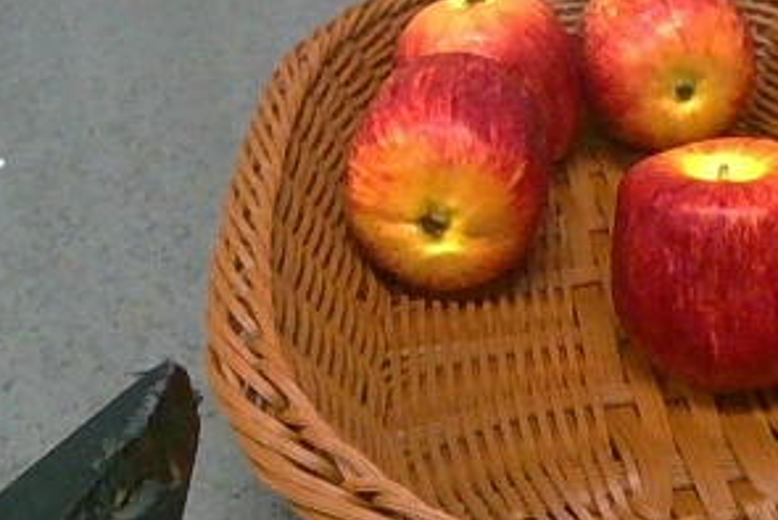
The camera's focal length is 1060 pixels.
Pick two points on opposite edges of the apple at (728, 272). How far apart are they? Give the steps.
Real size ≈ 7.1 cm
Endpoints: (718, 138), (737, 388)
Size in the image = √((737 − 718)² + (388 − 138)²) = 251 px
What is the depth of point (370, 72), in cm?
40.1
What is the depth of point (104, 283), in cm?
36.4
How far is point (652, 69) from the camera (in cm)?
37.7
